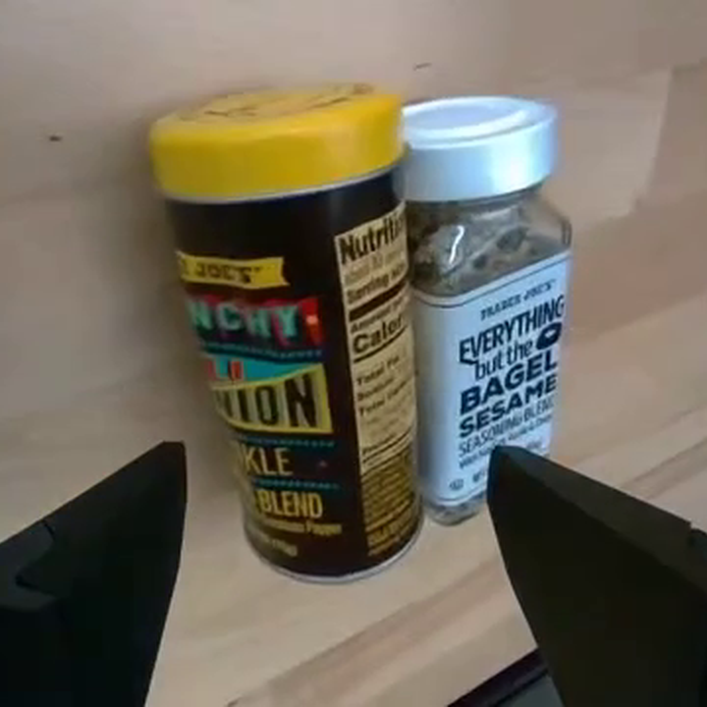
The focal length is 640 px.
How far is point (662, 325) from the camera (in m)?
0.280
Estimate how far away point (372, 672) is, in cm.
28.0
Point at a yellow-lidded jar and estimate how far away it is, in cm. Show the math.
Location: (289, 334)
Opposite edges: (202, 348), (408, 322)
Size in pixels = √((408 - 202)² + (348 - 322)²) = 208 px
Actual size ≈ 4.4 cm
Depth = focal length × actual size / size in pixels = 640 × 4.4 / 208 = 13.5 cm
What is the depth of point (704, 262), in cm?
27.5
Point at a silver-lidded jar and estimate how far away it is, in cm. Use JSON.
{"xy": [486, 295], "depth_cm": 14.8}
